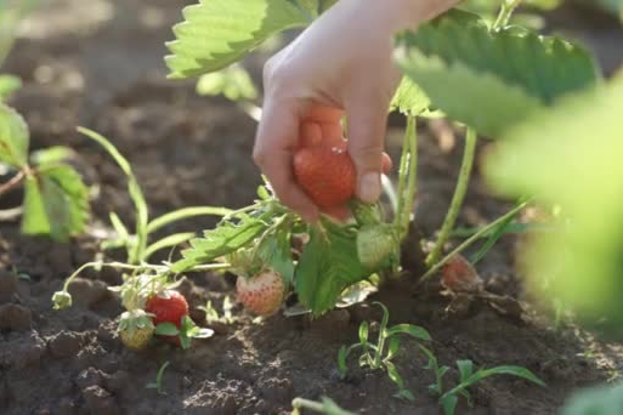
Operator: How wide must the gripper open to fit around the red strawberry near (326,175)?
1: 0.060 m
2: 0.020 m
3: 0.103 m
4: 0.035 m
Robot: 4
Operator: Tell me the distance from the camera to the green leaf near (491,70).
1: 0.316 m
2: 0.683 m
Robot: 2
Operator: The green leaf near (491,70) length?
1: 0.086 m
2: 0.051 m
Robot: 1
Operator: For my depth test, please say which of the red strawberry near (326,175) and the plant stem near (456,198) is the farther object.
1: the red strawberry
2: the plant stem
Robot: 2
